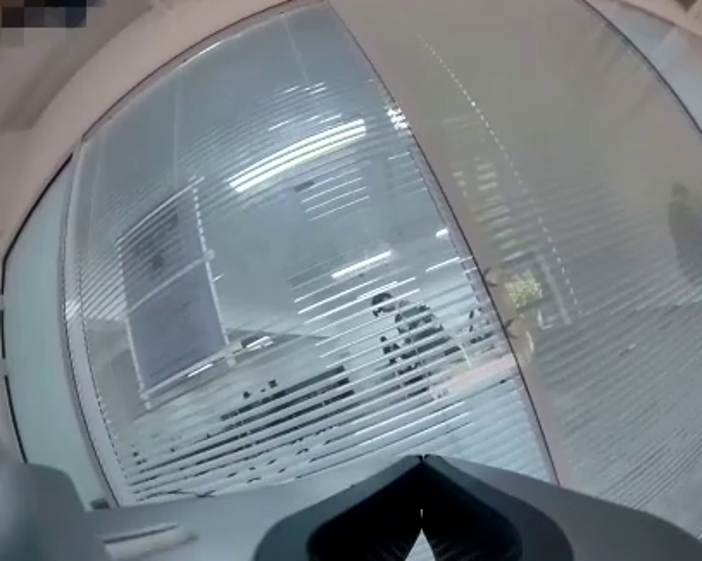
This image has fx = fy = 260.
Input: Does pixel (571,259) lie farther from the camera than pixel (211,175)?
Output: No.
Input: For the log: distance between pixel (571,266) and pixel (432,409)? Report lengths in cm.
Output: 34.6 cm.
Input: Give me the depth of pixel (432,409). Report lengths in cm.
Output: 35.1 cm.
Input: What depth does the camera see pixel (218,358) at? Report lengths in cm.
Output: 44.9 cm.
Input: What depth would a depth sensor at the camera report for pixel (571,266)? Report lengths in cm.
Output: 34.7 cm.
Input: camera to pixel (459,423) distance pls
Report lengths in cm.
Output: 33.6 cm.
